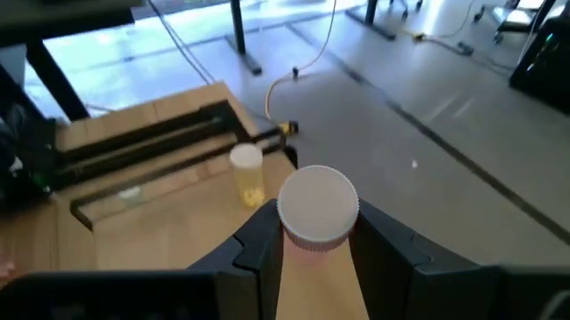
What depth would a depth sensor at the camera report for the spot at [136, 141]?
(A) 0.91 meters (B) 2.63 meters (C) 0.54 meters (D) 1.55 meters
C

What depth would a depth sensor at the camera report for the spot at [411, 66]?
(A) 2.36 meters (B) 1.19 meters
A

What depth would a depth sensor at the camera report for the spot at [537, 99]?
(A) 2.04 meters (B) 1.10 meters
A

